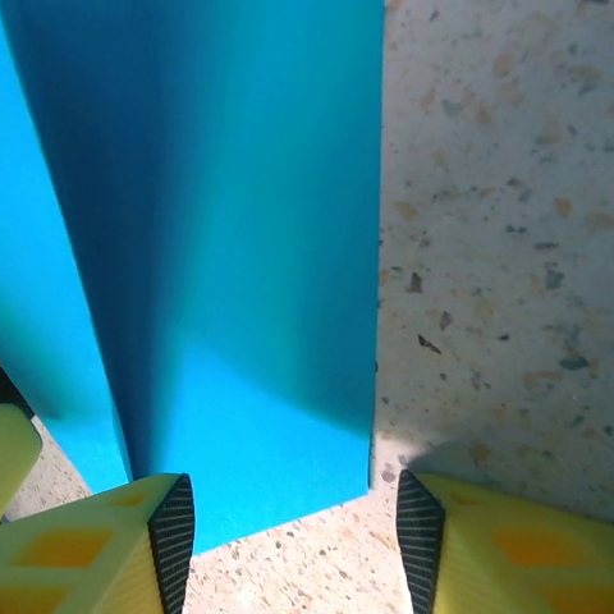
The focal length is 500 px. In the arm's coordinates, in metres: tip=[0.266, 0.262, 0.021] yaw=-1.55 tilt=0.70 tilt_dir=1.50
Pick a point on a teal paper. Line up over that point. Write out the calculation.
Teal paper: pixel (207, 128)
Where the gripper would land: (338, 460)
Error right in the picture ≈ -0.026 m
Error up in the picture ≈ 0.064 m
Picture right, in the arm's axes = (cos(yaw), sin(yaw)) = (cos(-1.55), sin(-1.55)) = (0.021, -1.000)
Picture up, in the arm's axes = (-sin(yaw), cos(yaw)) = (1.000, 0.021)
Move = error right × picture right + error up × picture up = -0.026 × (0.021, -1.000) + 0.064 × (1.000, 0.021) = (0.063, 0.027) m
Goal = tip + move = (0.266, 0.262) + (0.063, 0.027) = (0.329, 0.289) m
Distance to move = √(0.063² + 0.027²) = 0.069 m
Lined up before the move (within 0.02 m)? 0.069 ≥ 0.02, so no
